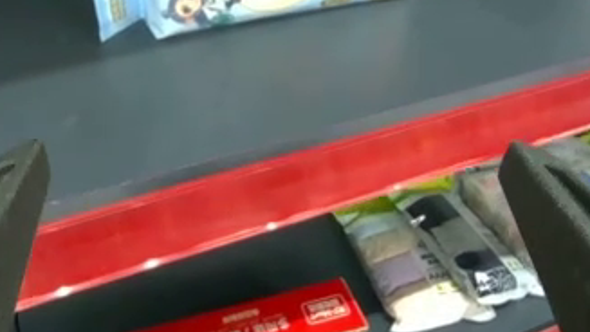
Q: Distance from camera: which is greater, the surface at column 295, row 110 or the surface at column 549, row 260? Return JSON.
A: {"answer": "surface at column 295, row 110"}
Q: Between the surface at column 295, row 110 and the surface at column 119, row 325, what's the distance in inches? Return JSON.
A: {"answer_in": 19.2}
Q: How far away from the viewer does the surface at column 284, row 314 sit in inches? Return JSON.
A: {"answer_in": 23.5}
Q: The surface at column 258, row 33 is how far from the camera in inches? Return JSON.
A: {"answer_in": 16.8}
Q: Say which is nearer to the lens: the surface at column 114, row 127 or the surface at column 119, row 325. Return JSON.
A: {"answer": "surface at column 114, row 127"}
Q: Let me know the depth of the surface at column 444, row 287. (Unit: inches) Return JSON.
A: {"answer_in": 29.3}
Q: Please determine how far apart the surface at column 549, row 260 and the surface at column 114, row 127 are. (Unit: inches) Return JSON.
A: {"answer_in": 10.8}
